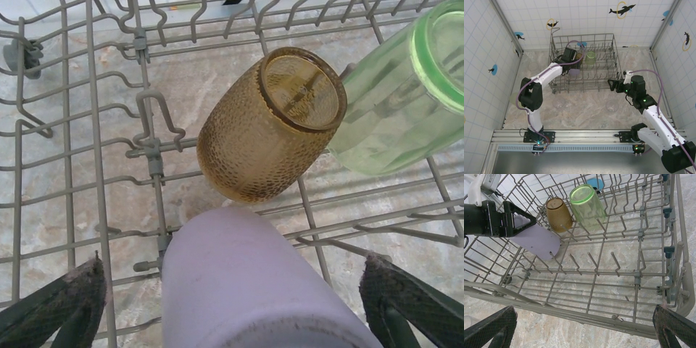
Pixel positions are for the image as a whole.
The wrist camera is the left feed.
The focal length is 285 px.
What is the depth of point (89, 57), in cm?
20.0
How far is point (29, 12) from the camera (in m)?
0.318
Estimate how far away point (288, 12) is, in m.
0.313
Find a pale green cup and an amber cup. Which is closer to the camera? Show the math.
Pale green cup: pixel (395, 108), depth ≈ 15.6 cm
Amber cup: pixel (271, 123), depth ≈ 13.1 cm
Compare the depths: 13.1 < 15.6
Closer: amber cup
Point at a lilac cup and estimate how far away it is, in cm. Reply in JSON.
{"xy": [247, 282], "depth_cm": 9.4}
